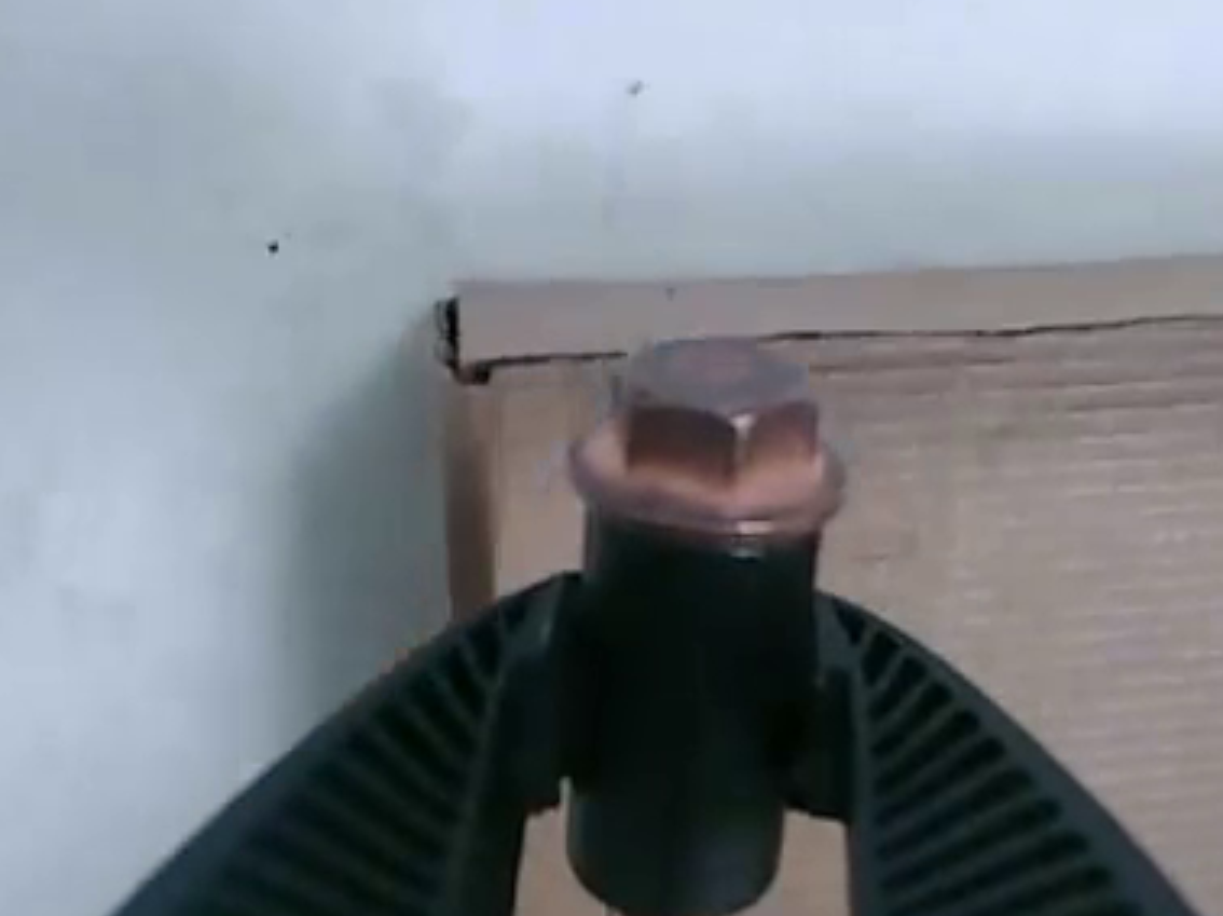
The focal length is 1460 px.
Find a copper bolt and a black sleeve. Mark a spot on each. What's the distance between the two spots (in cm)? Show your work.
Copper bolt: pixel (710, 438), depth ≈ 11.0 cm
Black sleeve: pixel (681, 729), depth ≈ 11.9 cm
Gap across the image ≈ 2.4 cm
Depth gap = 11.9 - 11.0 = 0.9 cm
Total distance = √(gap across the image² + depth gap²) = √(2.4² + 0.9²) = 2.6 cm
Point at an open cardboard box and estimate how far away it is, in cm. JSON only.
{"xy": [1127, 551], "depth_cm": 21.7}
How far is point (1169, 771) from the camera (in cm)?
22.4
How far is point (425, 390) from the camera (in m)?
0.197
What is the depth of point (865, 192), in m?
0.202
